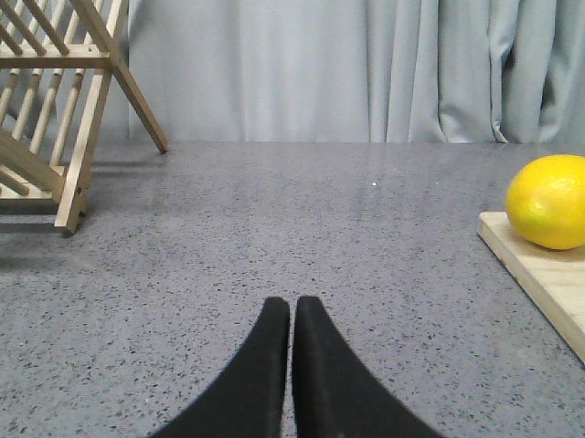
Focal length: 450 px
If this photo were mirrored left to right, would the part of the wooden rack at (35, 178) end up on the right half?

yes

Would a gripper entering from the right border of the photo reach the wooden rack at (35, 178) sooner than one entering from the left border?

no

